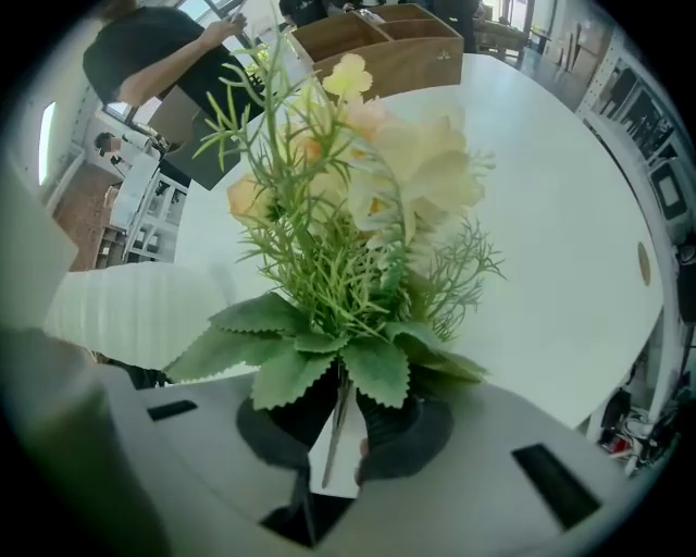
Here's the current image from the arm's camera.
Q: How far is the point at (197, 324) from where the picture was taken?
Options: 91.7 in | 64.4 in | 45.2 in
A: 45.2 in
